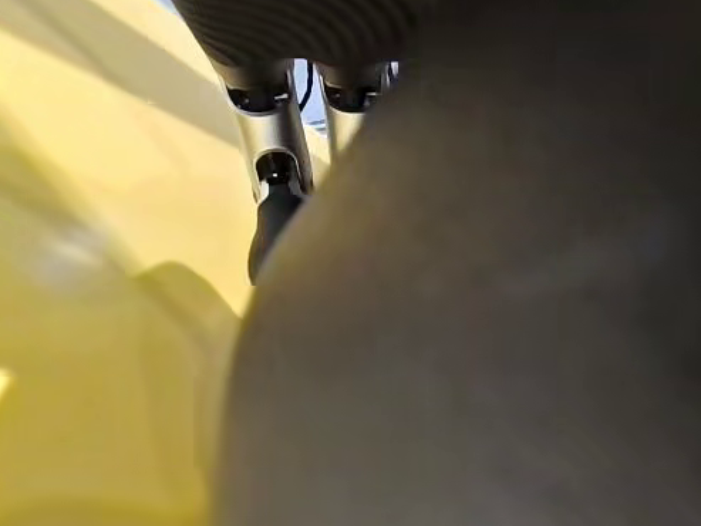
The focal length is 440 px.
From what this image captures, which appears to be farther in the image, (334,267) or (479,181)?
(334,267)

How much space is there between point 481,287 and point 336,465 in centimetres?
4.0

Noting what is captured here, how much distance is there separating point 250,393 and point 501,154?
0.078 metres

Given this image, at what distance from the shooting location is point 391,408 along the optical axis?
0.221 feet

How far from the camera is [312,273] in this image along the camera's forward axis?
9.5 centimetres

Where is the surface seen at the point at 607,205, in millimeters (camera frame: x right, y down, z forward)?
(30, -7, 50)

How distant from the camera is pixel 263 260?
12.3 cm

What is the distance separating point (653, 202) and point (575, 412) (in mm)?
25

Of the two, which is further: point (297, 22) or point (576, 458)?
point (297, 22)

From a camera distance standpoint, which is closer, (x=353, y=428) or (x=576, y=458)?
(x=576, y=458)

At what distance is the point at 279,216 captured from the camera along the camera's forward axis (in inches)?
5.23

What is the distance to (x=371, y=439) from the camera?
6.9cm

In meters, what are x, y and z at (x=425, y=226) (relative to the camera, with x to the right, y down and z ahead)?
(0.012, -0.006, 0.071)

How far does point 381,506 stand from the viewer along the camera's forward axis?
6.4 centimetres

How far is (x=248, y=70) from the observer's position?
0.096m

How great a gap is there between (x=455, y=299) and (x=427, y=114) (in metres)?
0.031

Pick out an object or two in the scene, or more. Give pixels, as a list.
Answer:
- yellow shelf (49,349)

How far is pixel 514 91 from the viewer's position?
60 millimetres
